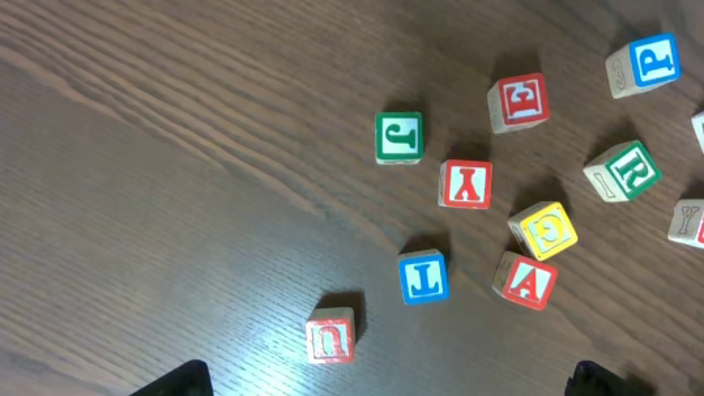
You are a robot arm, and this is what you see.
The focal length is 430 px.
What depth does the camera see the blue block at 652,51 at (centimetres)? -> Around 26.9 cm.
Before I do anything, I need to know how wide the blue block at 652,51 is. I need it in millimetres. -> Around 30 mm.
